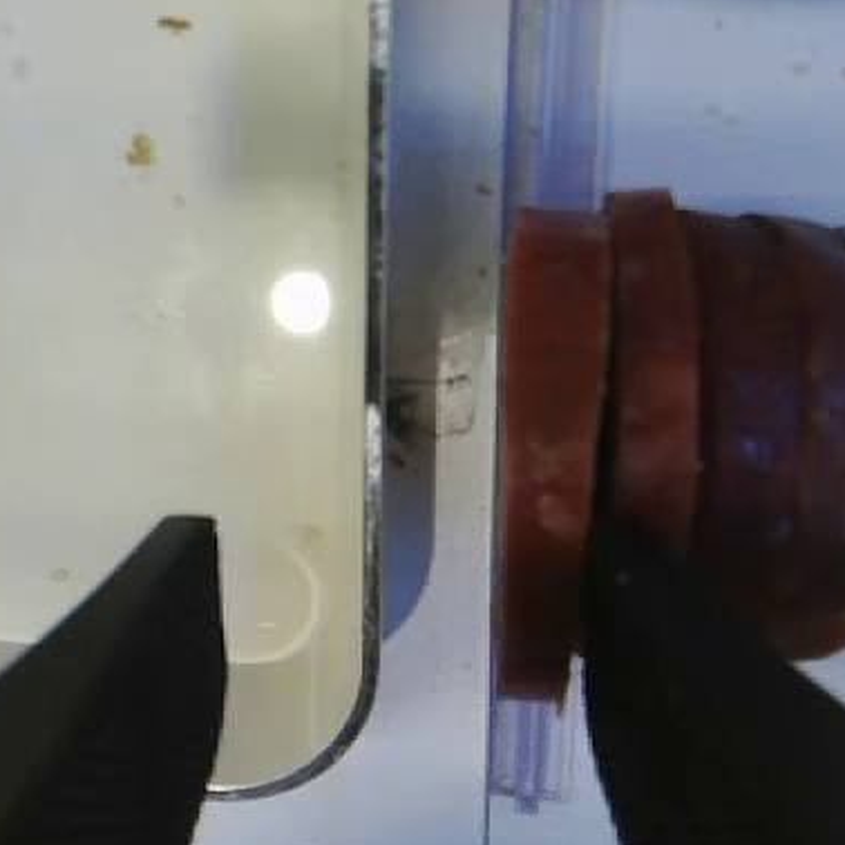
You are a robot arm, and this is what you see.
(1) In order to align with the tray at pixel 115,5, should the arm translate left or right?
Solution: Left.
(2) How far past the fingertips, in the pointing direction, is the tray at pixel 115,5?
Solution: 0.079m.
